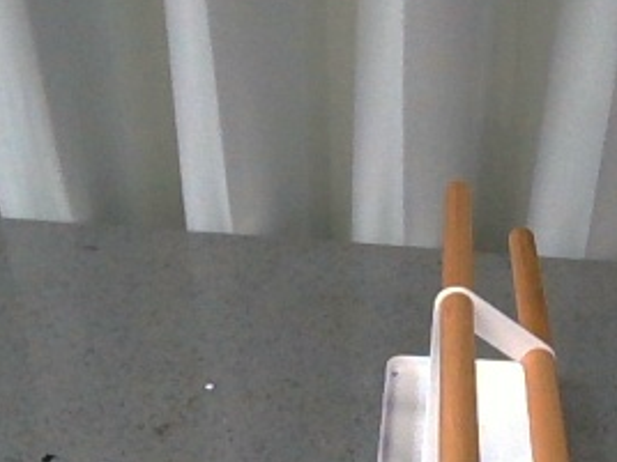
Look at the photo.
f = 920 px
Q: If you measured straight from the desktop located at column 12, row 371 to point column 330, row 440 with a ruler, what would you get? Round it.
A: roughly 0.21 meters
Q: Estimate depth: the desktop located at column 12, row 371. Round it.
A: 0.60 meters from the camera.
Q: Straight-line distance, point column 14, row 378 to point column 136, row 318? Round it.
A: Somewhere around 0.09 meters.
